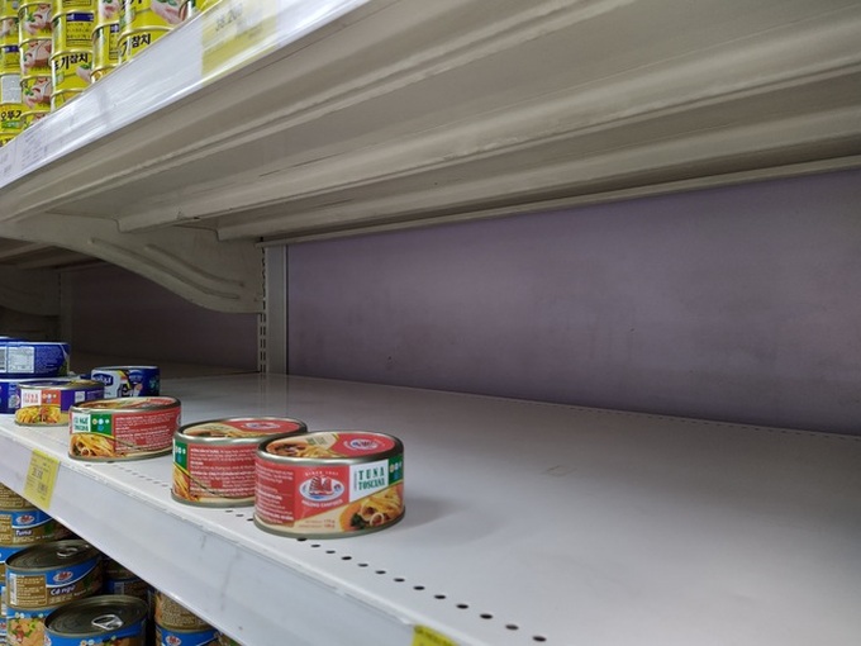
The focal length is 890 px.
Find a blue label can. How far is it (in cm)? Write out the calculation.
Pixel: (128, 380)
Opposite edges: (90, 378), (160, 383)
Span in the image = sqrt((160 - 90)^2 + (383 - 378)^2) = 70 px
Physical span: about 7.2 cm
Distance = focal length * physical span / span in the image = 890 * 7.2 / 70 = 91.5 cm
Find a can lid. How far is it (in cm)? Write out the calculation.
Pixel: (333, 446)
Opposite edges: (260, 447), (403, 445)
Span in the image = sqrt((403 - 260)^2 + (447 - 445)^2) = 143 px
Physical span: about 8.8 cm
Distance = focal length * physical span / span in the image = 890 * 8.8 / 143 = 54.8 cm
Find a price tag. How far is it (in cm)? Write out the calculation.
Pixel: (41, 479)
Opposite edges: (37, 506), (43, 454)
Span in the image = sqrt((43 - 37)^2 + (506 - 454)^2) = 52 px
Physical span: about 4.2 cm
Distance = focal length * physical span / span in the image = 890 * 4.2 / 52 = 71.9 cm
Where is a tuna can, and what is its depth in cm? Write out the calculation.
Pixel: (329, 484)
Opposite edges: (256, 490), (403, 476)
Span in the image = sqrt((403 - 256)^2 + (490 - 476)^2) = 148 px
Physical span: about 8.4 cm
Distance = focal length * physical span / span in the image = 890 * 8.4 / 148 = 50.5 cm
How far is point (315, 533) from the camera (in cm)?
50.6
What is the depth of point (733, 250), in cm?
78.6
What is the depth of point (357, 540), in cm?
50.8
